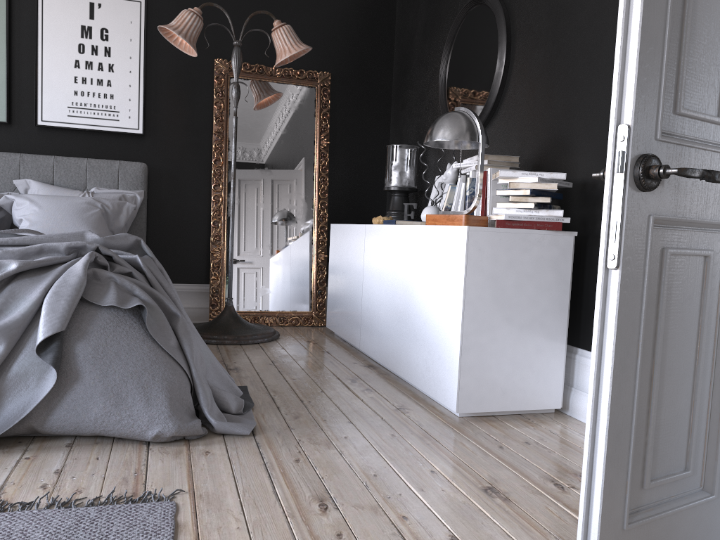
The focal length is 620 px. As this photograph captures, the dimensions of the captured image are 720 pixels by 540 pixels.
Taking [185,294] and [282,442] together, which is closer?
[282,442]

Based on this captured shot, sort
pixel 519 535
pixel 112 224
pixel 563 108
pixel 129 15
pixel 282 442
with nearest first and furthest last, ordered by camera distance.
1. pixel 519 535
2. pixel 282 442
3. pixel 563 108
4. pixel 112 224
5. pixel 129 15

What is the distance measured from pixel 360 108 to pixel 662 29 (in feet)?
14.5

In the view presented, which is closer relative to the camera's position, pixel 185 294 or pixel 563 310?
pixel 563 310

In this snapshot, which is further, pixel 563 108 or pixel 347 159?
pixel 347 159

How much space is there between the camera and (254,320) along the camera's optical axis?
5225 millimetres

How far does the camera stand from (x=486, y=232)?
2.77m

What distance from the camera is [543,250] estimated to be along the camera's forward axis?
9.39 ft

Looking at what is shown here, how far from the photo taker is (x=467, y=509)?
1927 millimetres

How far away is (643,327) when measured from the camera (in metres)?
1.34

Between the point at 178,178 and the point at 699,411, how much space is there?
4455 mm

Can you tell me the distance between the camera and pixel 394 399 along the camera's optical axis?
316cm

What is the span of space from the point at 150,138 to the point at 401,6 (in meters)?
2.43

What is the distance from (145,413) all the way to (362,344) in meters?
1.98

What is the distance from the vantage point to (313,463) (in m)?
2.24

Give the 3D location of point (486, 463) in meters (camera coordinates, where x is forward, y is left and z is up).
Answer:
(2.32, -0.47, -0.67)

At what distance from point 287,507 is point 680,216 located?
4.39 ft

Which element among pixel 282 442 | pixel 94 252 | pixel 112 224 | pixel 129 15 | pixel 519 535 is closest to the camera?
pixel 519 535

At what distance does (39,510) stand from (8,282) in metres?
1.05

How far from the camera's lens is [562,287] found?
291 cm

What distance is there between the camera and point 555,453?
2.46 meters

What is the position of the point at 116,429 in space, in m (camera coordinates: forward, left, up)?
(2.32, 0.91, -0.55)

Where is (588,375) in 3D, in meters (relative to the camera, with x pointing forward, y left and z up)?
(2.91, -1.07, -0.43)
